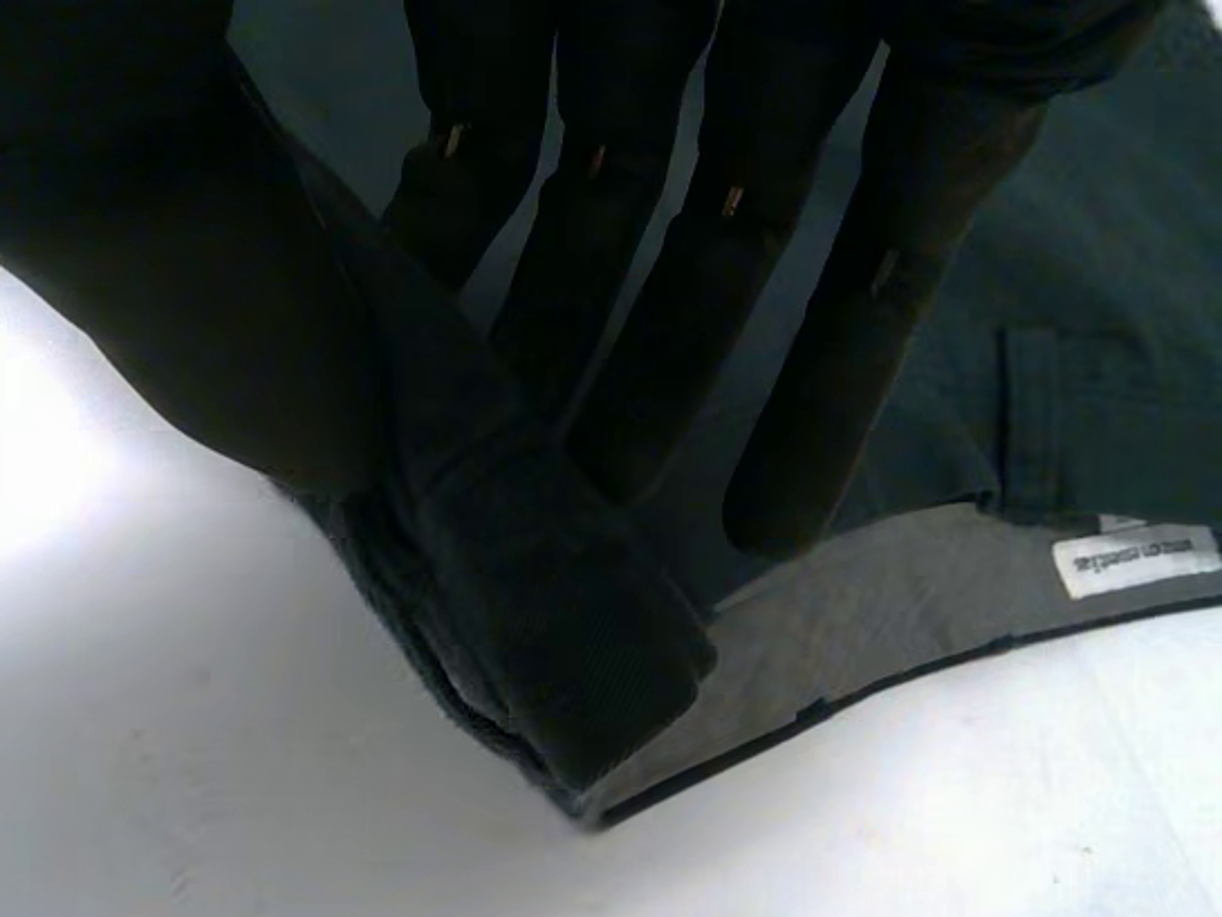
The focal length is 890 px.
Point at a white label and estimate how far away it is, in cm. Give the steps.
Pixel: (1133, 559)
Edge pixels: (1132, 530), (1144, 583)
Apparent size = sqrt((1144 - 1132)^2 + (583 - 530)^2) = 54 px
Real size ≈ 1.7 cm
Distance = focal length * real size / apparent size = 890 * 1.7 / 54 = 28.0 cm
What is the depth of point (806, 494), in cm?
12.6
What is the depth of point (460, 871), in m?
0.173
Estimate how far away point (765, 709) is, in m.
0.207
